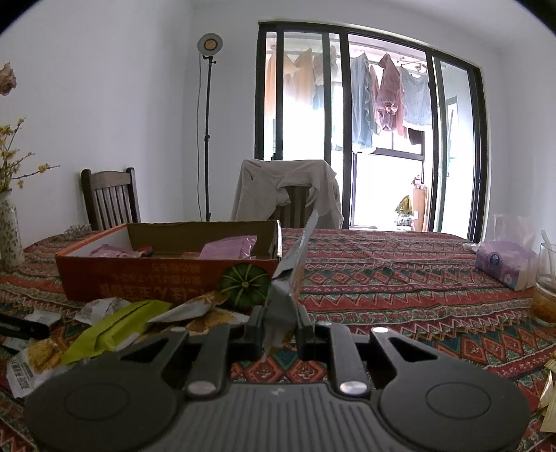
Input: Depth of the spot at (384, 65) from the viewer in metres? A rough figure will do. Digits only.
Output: 2.2
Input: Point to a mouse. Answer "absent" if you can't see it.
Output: absent
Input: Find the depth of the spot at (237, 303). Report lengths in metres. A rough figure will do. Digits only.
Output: 0.3
